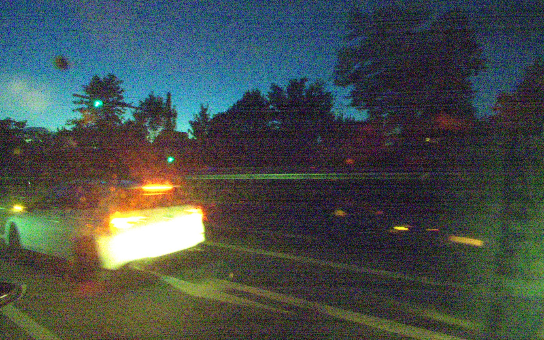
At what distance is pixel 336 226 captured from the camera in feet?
28.6

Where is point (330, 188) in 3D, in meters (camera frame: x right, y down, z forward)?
(3.02, 0.67, 14.52)

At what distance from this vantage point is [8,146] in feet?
162

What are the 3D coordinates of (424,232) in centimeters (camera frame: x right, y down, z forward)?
(432, 158, 792)

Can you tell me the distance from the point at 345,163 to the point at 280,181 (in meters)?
4.93

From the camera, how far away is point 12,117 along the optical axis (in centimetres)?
5121

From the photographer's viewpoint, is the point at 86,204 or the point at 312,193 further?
the point at 312,193

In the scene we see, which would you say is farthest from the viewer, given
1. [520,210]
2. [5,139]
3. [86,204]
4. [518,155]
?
[5,139]

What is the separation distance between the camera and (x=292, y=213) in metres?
11.7

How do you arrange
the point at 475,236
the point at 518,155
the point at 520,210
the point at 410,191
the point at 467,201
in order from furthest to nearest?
the point at 518,155, the point at 410,191, the point at 467,201, the point at 520,210, the point at 475,236

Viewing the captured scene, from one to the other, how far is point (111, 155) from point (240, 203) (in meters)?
25.1

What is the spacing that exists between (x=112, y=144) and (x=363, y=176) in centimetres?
3175

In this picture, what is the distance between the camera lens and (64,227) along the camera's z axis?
425 cm

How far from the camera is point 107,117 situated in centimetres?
3404

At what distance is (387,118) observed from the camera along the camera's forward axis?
63.4 feet

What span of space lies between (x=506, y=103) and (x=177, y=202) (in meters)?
40.7

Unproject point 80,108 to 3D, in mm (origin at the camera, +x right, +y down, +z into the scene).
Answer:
(-22087, -7348, 32088)

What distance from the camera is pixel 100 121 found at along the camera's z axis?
3344cm

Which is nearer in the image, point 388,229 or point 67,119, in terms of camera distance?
point 388,229

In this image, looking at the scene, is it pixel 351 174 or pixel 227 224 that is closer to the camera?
pixel 227 224

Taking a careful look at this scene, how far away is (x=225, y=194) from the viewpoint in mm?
17287

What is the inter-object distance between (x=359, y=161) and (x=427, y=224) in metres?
7.98

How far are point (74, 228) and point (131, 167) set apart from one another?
1142 inches
